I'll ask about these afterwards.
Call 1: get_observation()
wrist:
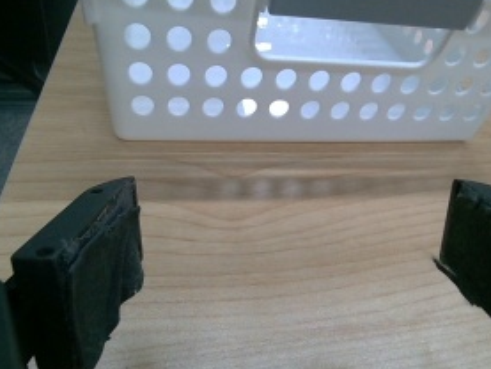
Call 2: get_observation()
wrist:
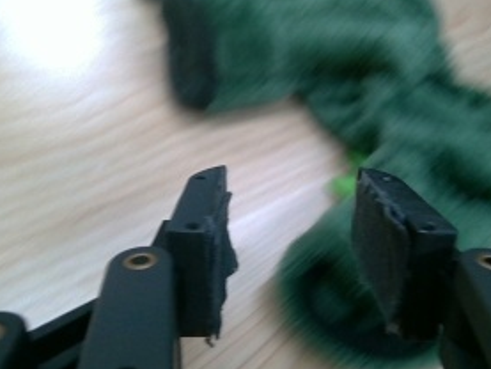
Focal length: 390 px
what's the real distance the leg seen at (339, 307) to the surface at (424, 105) 106 millimeters
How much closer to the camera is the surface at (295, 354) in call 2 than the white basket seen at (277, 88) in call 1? 47 millimeters
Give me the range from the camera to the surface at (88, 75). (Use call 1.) 217 millimeters
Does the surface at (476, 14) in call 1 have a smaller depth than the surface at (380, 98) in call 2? yes
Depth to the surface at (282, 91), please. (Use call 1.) 170 millimeters
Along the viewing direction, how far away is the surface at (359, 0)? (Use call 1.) 134 millimeters
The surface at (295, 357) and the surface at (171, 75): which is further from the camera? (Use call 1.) the surface at (171, 75)
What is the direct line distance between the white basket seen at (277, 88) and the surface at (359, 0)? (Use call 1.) 48 millimeters
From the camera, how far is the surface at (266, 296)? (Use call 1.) 133 millimeters
